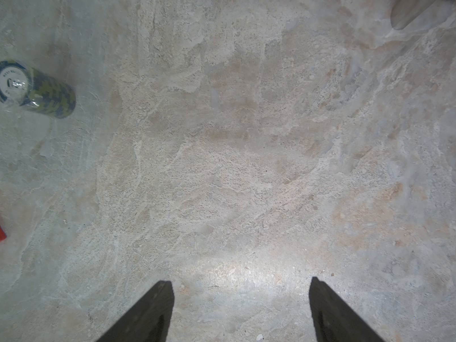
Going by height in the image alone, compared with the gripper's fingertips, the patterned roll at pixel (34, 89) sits higher.
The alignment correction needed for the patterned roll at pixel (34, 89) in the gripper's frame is 188 mm to the left and 78 mm up.
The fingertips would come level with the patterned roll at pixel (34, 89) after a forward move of 126 mm.
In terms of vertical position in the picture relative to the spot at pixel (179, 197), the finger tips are further down.
